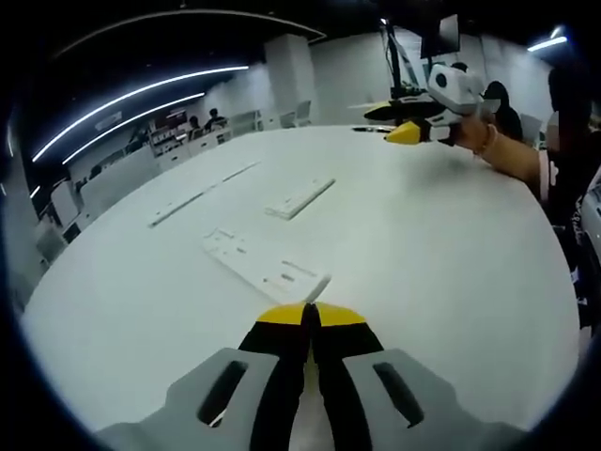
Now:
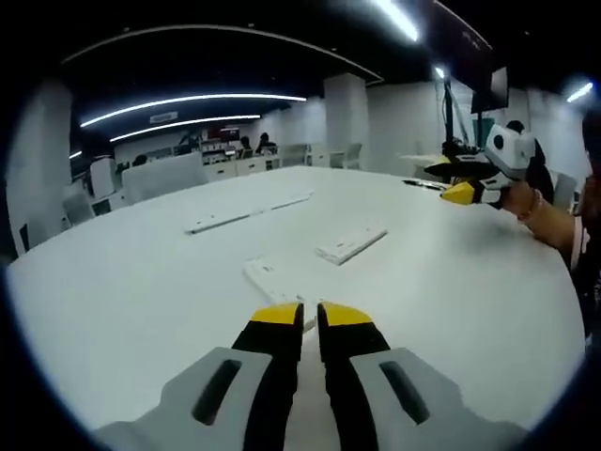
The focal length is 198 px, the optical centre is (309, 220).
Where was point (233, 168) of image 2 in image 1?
[186, 151]
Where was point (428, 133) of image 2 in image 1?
[378, 82]
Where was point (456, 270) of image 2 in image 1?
[409, 207]
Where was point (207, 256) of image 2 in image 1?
[169, 242]
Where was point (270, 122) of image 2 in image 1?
[216, 97]
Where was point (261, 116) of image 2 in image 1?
[205, 93]
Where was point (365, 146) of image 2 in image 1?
[314, 102]
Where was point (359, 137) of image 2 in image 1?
[307, 95]
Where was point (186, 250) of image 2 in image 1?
[151, 243]
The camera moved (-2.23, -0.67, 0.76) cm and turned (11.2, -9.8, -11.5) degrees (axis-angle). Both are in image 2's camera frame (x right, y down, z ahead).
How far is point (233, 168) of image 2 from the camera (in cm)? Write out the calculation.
Match in image 1: (186, 151)
Lens distortion: too large to triangulate
Depth ≈ 260.1 cm
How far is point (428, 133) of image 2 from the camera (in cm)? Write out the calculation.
Match in image 1: (378, 82)
Lens distortion: too large to triangulate
Depth ≈ 338.1 cm
